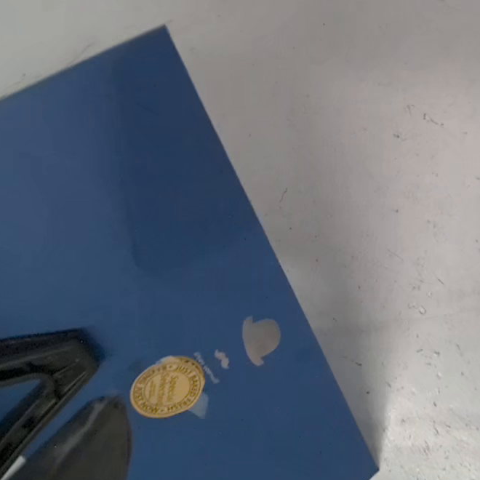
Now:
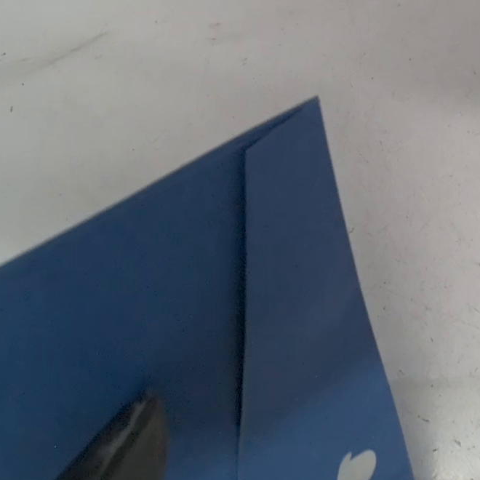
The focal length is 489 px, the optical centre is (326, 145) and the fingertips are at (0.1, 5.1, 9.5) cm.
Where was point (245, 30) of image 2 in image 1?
[190, 22]
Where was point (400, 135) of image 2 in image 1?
[320, 97]
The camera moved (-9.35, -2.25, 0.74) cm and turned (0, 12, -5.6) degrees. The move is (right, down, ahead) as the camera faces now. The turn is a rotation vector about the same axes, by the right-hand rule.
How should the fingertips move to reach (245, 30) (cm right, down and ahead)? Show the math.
In image 1: (190, 22)
Lens distortion: small
Corrected for the turn = (190, 22) rotated by (0, -12, 5.6) degrees = (86, -7)
Parallax in x = 86 − 245 = -159 px
Pixels from centre = 86 − 326 = -240 px
Depth = (focal length × move right − pixels from centre × move ahead) / parallax = (489 × (-9.35) − (-240) × 0.74) / (-159) = (-4572.15 − (-177.6)) / (-159) = -4394.55 / (-159) = 27.6 cm
Right of the camera ≈ -4.6 cm
Down from the camera ≈ -6.1 cm
From the fingertips = (right, down, depth) − fingertips = (-4.6, -6.1, 27.6) − (0.1, 5.1, 9.5) = (-4.7, -11.2, 18.1) cm
If I closed now, would that point be between the fingertips? no
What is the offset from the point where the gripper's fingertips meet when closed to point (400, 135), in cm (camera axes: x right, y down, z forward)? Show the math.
In image 1: (320, 97)
Lens distortion: small
Corrected for the turn = (320, 97) rotated by (0, -12, 5.6) degrees = (221, 90)
Parallax in x = 221 − 400 = -179 px
Pixels from centre = 221 − 326 = -105 px
Depth = (focal length × move right − pixels from centre × move ahead) / parallax = (489 × (-9.35) − (-105) × 0.74) / (-179) = (-4572.15 − (-77.7)) / (-179) = -4494.45 / (-179) = 25.1 cm
Right of the camera = (x − centre x) × depth / focal length = (400 − 326) × 25.1 / 489 = 3.8 cm
Down from the camera = (y − centre y) × depth / focal length = (135 − 145) × 25.1 / 489 = -0.5 cm
From the fingertips = (right, down, depth) − fingertips = (3.8, -0.5, 25.1) − (0.1, 5.1, 9.5) = (3.7, -5.6, 15.6) cm
If I closed now, would that point be between the fingertips? no
